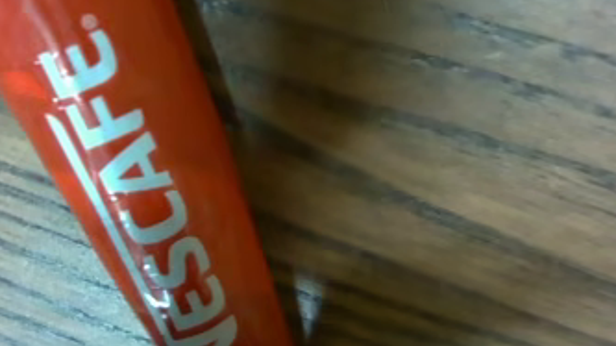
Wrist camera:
Estimate how far from the lens the point at (603,169) is. [inches] -> 3.2
depth of the point at (69,36)
[inches] -> 2.3
Give me the range from the camera to the point at (309,8). [inches] -> 2.9
depth of the point at (74,174)
[inches] -> 2.6
Compare the depth of the point at (182,135) and the point at (332,276); which is closer to the camera? -> point at (182,135)
